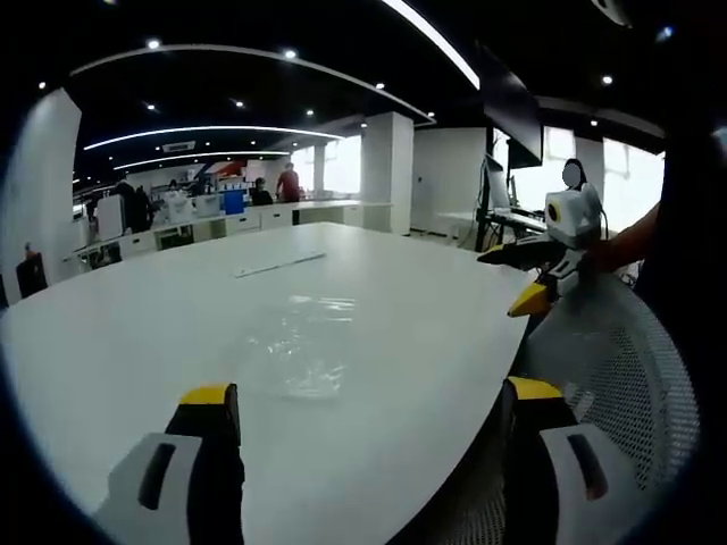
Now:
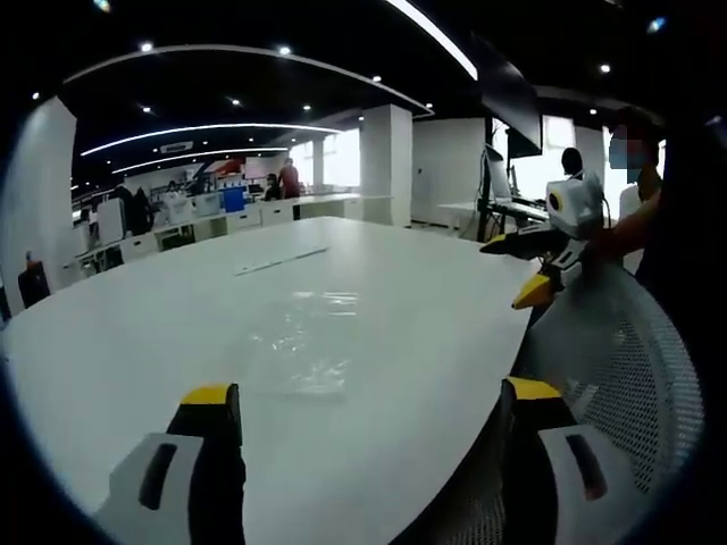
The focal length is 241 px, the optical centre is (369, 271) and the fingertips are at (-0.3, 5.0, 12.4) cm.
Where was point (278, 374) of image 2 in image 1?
[274, 376]
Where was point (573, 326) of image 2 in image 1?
[569, 335]
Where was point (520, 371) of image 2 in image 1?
[519, 375]
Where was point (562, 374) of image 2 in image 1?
[558, 382]
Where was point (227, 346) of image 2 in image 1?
[224, 348]
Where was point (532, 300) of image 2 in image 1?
[528, 308]
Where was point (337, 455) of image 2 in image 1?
[331, 458]
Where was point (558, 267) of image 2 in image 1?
[555, 276]
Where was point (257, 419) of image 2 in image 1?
[255, 419]
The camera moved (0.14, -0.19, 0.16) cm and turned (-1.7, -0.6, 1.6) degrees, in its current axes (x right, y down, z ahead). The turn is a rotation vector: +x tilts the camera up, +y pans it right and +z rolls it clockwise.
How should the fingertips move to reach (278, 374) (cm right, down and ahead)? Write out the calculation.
Match in image 1: (274, 376)
Lens distortion: too large to triangulate
Depth ≈ 25.3 cm
Right of the camera ≈ -10.7 cm
Down from the camera ≈ 12.2 cm
Offset = (right, down, depth) - fingertips = (-10.7, 12.2, 25.3) - (-0.3, 5.0, 12.4) = (-10.4, 7.2, 12.9) cm
Is that point where the fingertips would close? no
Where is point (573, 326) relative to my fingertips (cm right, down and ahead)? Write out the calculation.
Match in image 1: (569, 335)
Lens distortion: too large to triangulate
Depth ≈ 20.7 cm
Right of the camera ≈ 24.7 cm
Down from the camera ≈ 6.6 cm
Offset = (right, down, depth) - fingertips = (24.7, 6.6, 20.7) - (-0.3, 5.0, 12.4) = (25.0, 1.6, 8.3) cm
Is that point where the fingertips would close? no
